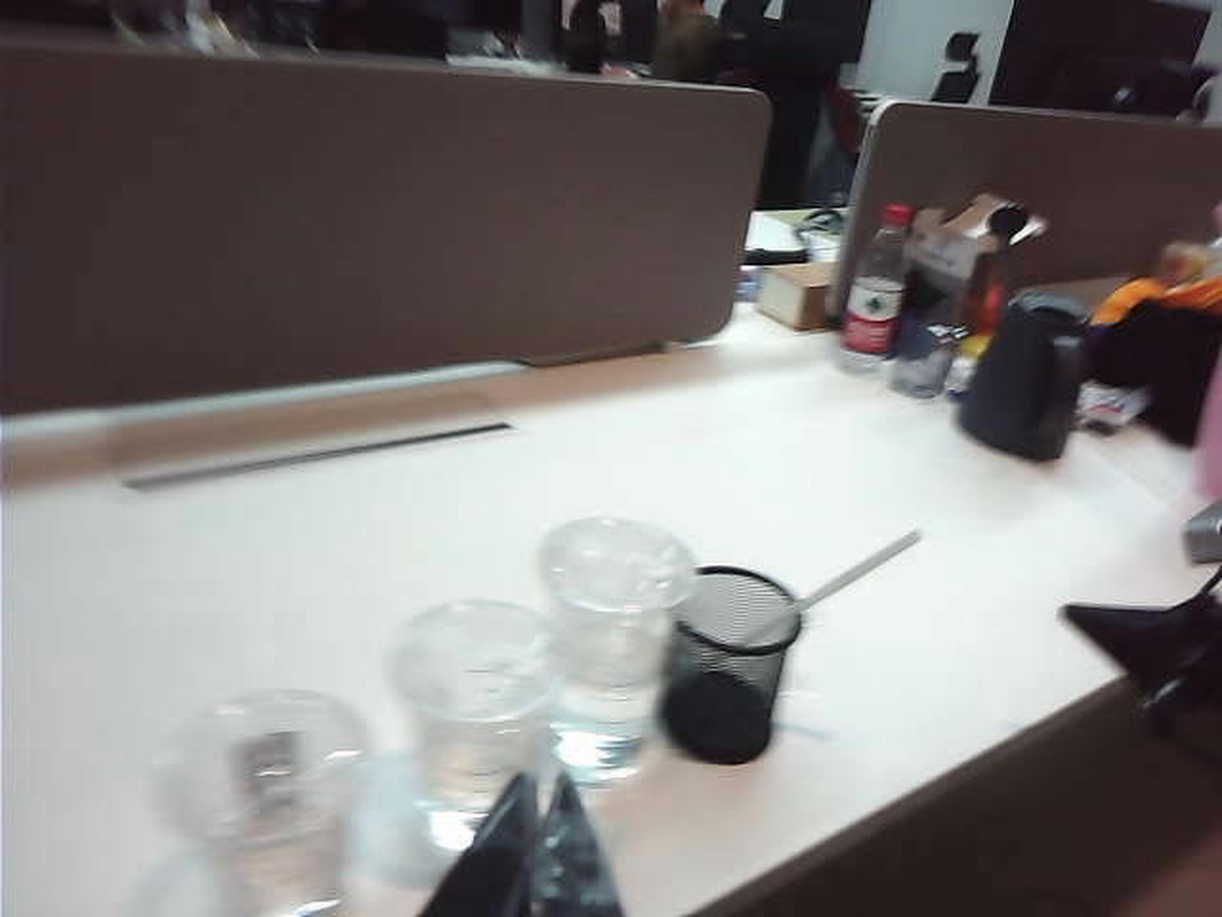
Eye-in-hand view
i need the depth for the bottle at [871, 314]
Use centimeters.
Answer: 120.2cm
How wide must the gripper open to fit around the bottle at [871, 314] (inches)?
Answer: 2.5in
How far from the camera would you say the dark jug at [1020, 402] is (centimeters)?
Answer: 102.9cm
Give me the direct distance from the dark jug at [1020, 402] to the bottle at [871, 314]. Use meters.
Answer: 0.252m
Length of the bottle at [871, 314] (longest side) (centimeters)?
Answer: 23.1cm
